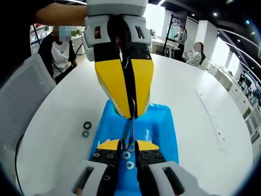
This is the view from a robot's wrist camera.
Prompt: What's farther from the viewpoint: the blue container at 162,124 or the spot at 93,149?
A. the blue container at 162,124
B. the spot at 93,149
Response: A

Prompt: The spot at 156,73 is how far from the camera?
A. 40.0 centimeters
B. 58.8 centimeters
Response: A

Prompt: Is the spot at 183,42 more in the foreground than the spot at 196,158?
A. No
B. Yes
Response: A

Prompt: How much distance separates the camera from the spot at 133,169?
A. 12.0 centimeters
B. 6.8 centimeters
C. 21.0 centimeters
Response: A

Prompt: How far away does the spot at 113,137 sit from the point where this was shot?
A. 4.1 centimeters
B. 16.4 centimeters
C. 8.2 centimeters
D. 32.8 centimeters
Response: B

